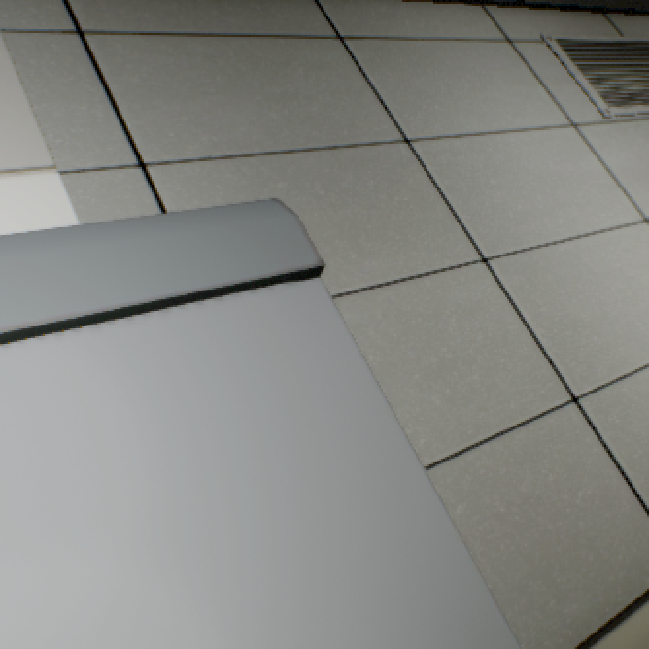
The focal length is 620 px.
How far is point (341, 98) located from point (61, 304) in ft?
3.83

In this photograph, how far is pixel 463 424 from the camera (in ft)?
4.84

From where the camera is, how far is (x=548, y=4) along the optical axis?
278cm

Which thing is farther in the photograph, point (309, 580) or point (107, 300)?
point (107, 300)

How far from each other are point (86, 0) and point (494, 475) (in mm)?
1728

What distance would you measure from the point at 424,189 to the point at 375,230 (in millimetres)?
267

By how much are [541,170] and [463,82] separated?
45 centimetres

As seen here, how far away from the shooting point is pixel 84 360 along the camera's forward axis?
1243mm

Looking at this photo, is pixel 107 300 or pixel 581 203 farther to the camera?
pixel 581 203

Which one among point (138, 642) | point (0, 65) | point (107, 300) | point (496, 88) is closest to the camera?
point (138, 642)

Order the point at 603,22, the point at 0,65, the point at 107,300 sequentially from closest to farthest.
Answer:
1. the point at 107,300
2. the point at 0,65
3. the point at 603,22

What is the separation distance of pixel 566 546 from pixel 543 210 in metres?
1.12

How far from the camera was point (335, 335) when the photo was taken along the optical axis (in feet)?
4.65

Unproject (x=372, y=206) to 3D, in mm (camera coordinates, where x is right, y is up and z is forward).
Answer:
(150, 334, 1794)

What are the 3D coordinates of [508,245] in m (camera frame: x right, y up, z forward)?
(0.58, 0.24, 1.87)

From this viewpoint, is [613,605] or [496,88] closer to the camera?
[613,605]

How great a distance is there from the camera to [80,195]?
155 centimetres

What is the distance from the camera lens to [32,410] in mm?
1170

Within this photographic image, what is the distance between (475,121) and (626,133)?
2.51ft

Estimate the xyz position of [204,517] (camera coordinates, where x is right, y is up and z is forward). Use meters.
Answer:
(-0.20, -0.34, 1.13)

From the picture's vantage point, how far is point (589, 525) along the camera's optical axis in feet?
4.62

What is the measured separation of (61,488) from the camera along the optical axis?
43.7 inches

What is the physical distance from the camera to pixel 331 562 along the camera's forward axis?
1.14 meters
